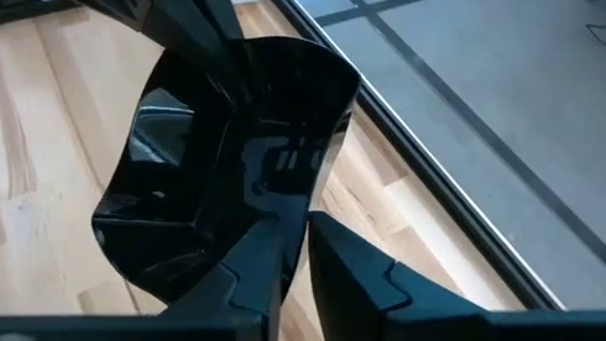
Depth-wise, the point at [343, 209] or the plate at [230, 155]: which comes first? The plate at [230, 155]
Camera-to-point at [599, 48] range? About 232.9 cm
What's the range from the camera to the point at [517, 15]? About 235.8 cm
